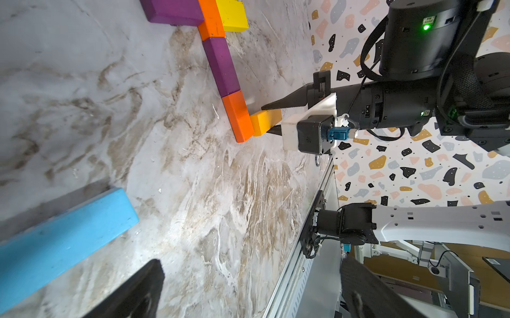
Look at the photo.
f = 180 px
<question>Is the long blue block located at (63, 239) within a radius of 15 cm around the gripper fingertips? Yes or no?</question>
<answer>Yes</answer>
